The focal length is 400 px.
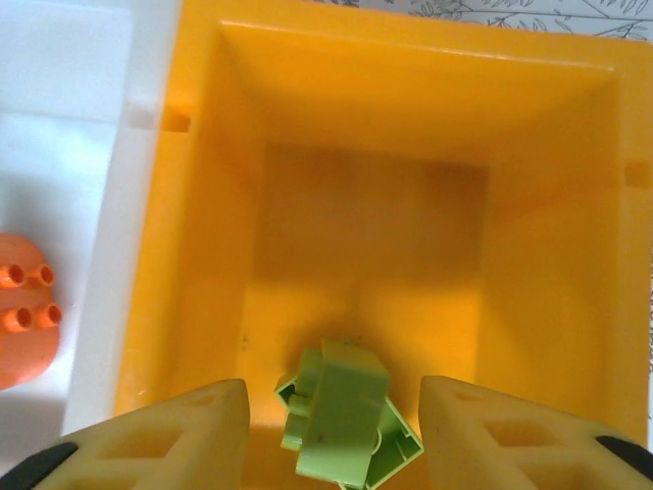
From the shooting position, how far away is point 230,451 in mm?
78

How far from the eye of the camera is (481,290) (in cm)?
16.4

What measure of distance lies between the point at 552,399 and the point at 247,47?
0.126m

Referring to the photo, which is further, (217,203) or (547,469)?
(217,203)

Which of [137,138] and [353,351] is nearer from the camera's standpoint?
[137,138]

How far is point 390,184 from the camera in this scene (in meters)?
0.168

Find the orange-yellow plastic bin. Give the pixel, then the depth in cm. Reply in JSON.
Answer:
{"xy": [357, 92], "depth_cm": 11.7}

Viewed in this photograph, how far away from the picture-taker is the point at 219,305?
0.125 metres

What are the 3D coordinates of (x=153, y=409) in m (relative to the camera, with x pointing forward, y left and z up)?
(0.075, 0.033, -0.031)

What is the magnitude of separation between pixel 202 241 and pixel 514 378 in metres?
0.110

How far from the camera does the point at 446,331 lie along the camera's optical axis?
6.44 inches

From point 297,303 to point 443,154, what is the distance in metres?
0.083

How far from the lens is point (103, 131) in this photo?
170mm

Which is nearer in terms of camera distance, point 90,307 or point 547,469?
point 547,469

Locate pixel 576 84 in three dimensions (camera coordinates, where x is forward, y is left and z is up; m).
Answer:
(0.100, -0.063, 0.041)

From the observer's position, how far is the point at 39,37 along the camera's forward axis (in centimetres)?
11.4

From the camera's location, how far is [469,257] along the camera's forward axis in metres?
0.166

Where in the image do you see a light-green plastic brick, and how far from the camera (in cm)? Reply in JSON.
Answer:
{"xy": [347, 425], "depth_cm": 10.6}

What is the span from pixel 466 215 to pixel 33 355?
17.4 centimetres
